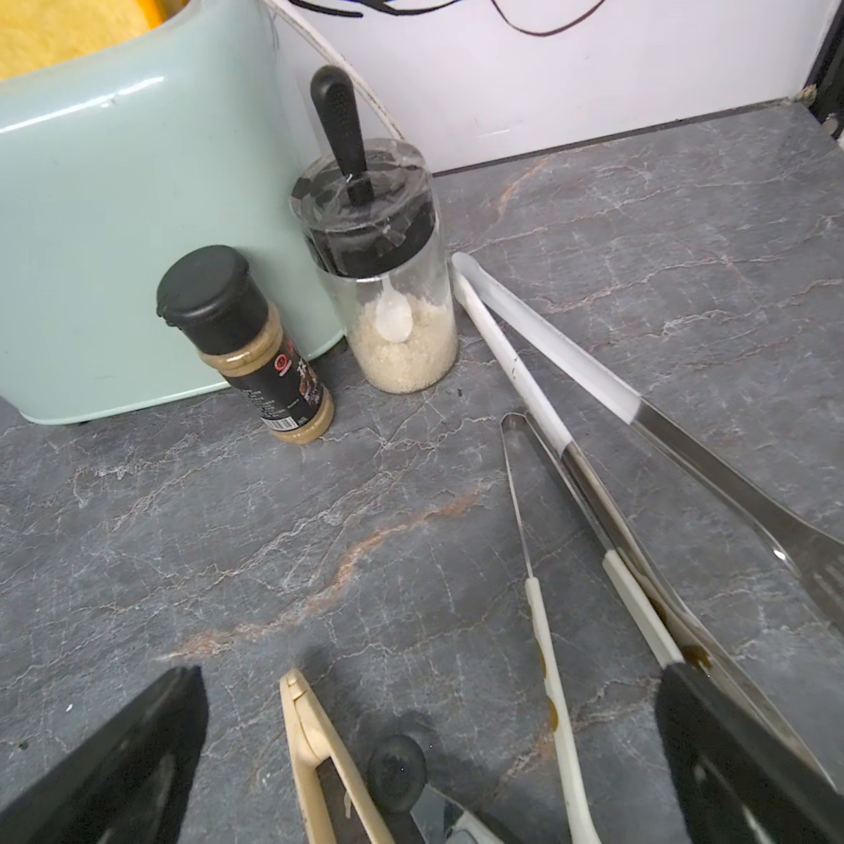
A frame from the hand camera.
How much higher or lower than the tool line is the mint-green toaster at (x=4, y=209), as seen by the wrist camera? Answer in centimetres. Use signs: + is up.
Answer:
7.4
How should the TCP move, along its own three axes, to reach the spice jar at (x=211, y=303)? Answer in centimetres. Use signs: + is right and up and forward.
Answer:
-8.9, 4.2, 12.5
What's the left-right separation from the fingertips to the mint-green toaster? Answer in centimetres. Count right as positive.
Answer:
-17.3
20 cm forward along the gripper axis — would that still leave it short of the mint-green toaster? Reply YES or NO.
Answer:
NO
